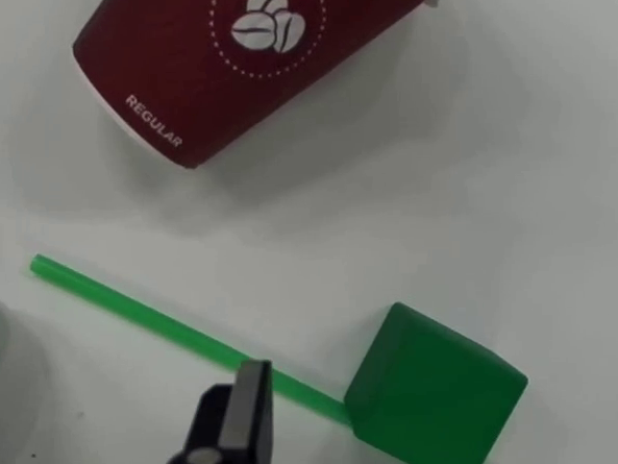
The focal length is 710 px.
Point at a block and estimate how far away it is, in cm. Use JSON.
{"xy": [440, 400], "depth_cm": 26.3}
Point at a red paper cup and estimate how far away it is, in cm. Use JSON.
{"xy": [260, 35], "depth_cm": 22.2}
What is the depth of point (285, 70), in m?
0.234
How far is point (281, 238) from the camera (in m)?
0.300
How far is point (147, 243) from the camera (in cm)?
29.7
